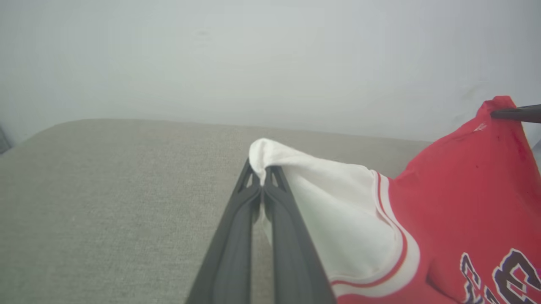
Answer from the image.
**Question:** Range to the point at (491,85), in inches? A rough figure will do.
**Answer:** Approx. 25 in

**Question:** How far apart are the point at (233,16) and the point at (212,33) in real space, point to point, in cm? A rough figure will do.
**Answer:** Approx. 6 cm

